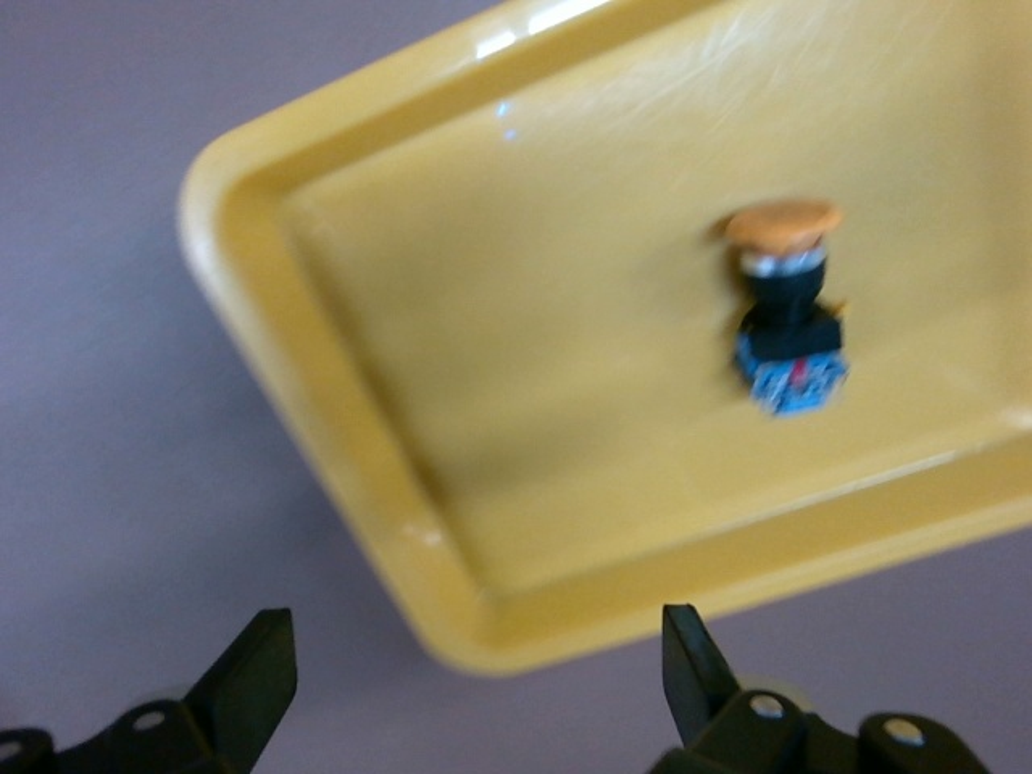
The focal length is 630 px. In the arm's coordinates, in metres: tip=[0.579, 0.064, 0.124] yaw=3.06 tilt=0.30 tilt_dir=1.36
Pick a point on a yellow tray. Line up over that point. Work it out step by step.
Yellow tray: pixel (457, 253)
Where the gripper would land: (502, 410)
Gap right in the image ≈ -0.016 m
Gap up in the image ≈ 0.070 m
Image right, in the arm's axes = (cos(yaw), sin(yaw)) = (cos(3.06), sin(3.06)) = (-0.997, 0.082)
Image up, in the arm's axes = (-sin(yaw), cos(yaw)) = (-0.082, -0.997)
Move = gap right × image right + gap up × image up = -0.016 × (-0.997, 0.082) + 0.070 × (-0.082, -0.997) = (0.010, -0.071) m
New position = tip + move = (0.579, 0.064) + (0.010, -0.071) = (0.589, -0.007) m
Length of the move = √(0.010² + (-0.071)²) = 0.072 m
Lined up before moving (within 0.02 m)? 0.072 ≥ 0.02, so no
